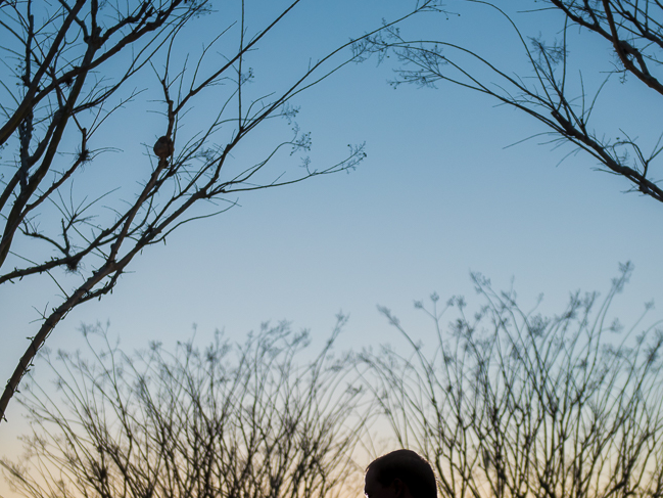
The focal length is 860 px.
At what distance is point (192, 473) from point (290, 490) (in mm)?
1154

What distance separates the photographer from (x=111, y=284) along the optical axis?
385cm

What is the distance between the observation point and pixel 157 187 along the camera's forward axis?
3.88 meters

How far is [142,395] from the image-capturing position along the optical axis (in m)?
9.24

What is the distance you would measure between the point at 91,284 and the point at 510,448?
16.7 feet

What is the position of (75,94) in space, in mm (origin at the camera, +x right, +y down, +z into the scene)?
(-1069, -640, 3718)

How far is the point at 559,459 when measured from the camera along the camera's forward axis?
761 cm

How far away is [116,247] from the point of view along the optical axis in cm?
383

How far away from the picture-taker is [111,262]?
12.5 ft

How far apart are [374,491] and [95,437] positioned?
7157 mm

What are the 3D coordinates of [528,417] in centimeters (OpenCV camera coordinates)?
(183, 156, 781)

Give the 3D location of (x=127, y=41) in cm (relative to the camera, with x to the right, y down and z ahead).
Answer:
(-92, -93, 401)

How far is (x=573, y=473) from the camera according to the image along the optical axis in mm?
7581

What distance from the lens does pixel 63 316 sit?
3.68m

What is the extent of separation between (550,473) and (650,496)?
99 centimetres

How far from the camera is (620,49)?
4614 millimetres

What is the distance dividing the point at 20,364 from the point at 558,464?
546 centimetres
